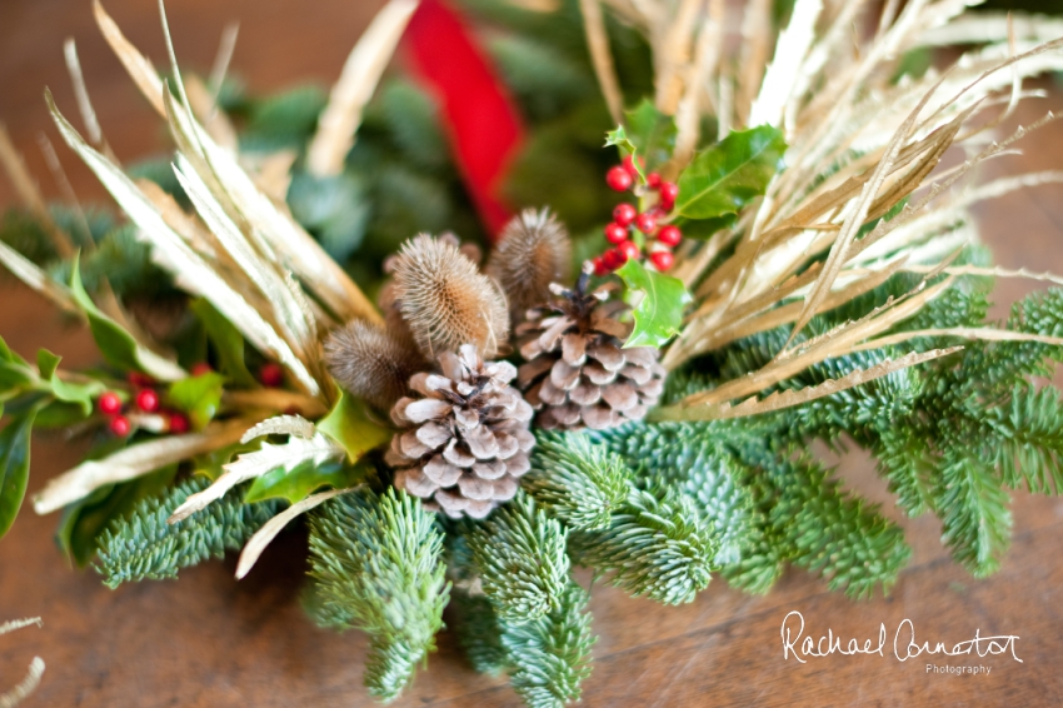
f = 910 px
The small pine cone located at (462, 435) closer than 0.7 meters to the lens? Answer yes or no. yes
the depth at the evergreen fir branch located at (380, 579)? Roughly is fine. 0.29 meters
